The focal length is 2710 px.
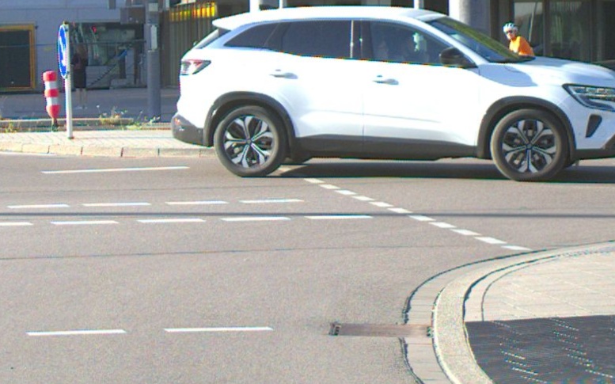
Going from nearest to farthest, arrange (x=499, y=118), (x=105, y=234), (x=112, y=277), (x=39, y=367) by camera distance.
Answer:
(x=39, y=367) < (x=112, y=277) < (x=105, y=234) < (x=499, y=118)

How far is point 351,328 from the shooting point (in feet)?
45.3

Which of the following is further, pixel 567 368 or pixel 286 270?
pixel 286 270

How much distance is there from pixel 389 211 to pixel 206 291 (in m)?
6.97

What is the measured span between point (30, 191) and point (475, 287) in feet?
31.0

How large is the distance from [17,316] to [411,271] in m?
3.58

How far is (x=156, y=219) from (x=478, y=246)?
319cm

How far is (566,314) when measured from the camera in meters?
14.4

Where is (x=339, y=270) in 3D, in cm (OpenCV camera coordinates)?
(20, 49, 1711)

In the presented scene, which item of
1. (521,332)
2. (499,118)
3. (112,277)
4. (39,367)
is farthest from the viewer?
(499,118)

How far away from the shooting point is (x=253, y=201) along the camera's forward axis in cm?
2350

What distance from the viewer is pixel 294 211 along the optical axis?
72.8ft

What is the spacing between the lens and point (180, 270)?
1699 centimetres

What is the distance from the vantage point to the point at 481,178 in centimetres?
2557

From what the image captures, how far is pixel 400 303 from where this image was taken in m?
15.0

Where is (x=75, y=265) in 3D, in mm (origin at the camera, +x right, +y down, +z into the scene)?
(-1497, 473, 17513)

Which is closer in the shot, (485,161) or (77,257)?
(77,257)

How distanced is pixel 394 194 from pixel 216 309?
946cm

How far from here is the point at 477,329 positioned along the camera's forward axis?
543 inches

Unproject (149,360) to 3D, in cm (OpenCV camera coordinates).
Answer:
(-73, 77, 1255)

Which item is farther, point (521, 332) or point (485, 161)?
point (485, 161)

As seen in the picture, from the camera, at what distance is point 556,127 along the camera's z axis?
2521 cm

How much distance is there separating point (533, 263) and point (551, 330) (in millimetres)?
4155
